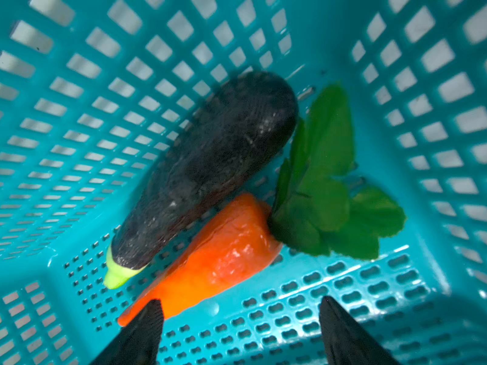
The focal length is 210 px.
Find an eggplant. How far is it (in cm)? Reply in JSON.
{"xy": [244, 124], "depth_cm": 9.2}
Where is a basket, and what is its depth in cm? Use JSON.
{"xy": [75, 82], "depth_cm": 7.3}
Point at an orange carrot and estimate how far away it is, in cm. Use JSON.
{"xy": [234, 247], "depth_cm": 10.4}
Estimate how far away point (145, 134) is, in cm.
11.2
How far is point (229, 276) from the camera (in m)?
0.109
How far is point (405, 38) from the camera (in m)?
0.069
